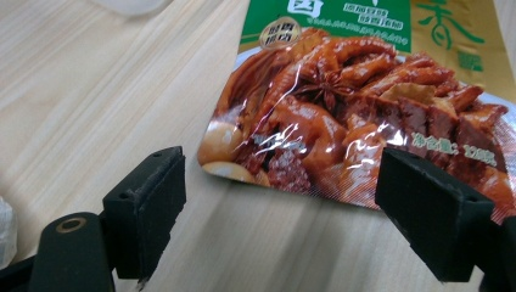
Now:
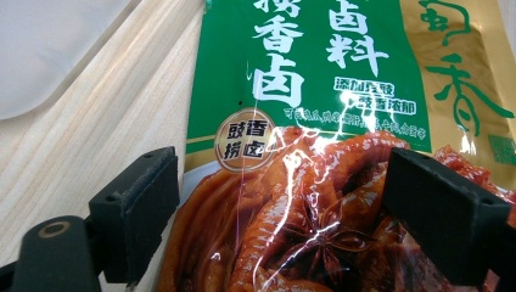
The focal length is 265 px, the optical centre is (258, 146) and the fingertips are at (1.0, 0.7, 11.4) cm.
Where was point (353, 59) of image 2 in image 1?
out of view
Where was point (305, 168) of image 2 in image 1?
[318, 48]
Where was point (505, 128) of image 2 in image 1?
[474, 49]
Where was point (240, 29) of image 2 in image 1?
out of view
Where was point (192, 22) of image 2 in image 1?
out of view
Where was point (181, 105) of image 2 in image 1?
[240, 18]
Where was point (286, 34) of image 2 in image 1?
out of view
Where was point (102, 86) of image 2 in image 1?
[190, 6]
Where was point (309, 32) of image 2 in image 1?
out of view
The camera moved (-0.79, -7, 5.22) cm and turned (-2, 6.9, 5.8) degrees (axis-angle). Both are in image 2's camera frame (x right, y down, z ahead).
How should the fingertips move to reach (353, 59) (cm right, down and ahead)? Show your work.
Match in image 1: out of view, so can't triangulate
Depth ≈ 12.1 cm
Right of the camera = (x − centre x) × depth / focal length = (353 − 258) × 12.1 / 265 = 4.3 cm
Down from the camera = (y − centre y) × depth / focal length = (59 − 146) × 12.1 / 265 = -4.0 cm
Offset = (right, down, depth) − fingertips = (4.3, -4.0, 12.1) − (1.0, 0.7, 11.4) = (3.3, -4.7, 0.7) cm
Is that point where the fingertips would close? no
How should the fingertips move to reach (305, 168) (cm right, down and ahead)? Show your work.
Match in image 1: (318, 48)
Lens distortion: small
Without the rotation = (318, 48) rotated by (2, -6.9, -5.8) degrees = (275, 35)
Disparity in y = 35 − 168 = -133 px
Pixels from centre = 35 − 146 = -111 px
Depth = (focal length × move down − pixels from centre × move ahead) / disparity = (265 × (-7) − (-111) × 5.22) / (-133) = (-1855 − (-579.42)) / (-133) = -1275.58 / (-133) = 9.6 cm
Right of the camera = (x − centre x) × depth / focal length = (305 − 258) × 9.6 / 265 = 1.7 cm
Down from the camera = (y − centre y) × depth / focal length = (168 − 146) × 9.6 / 265 = 0.8 cm
Offset = (right, down, depth) − fingertips = (1.7, 0.8, 9.6) − (1.0, 0.7, 11.4) = (0.7, 0.1, -1.8) cm
Is that point where the fingertips would close? yes
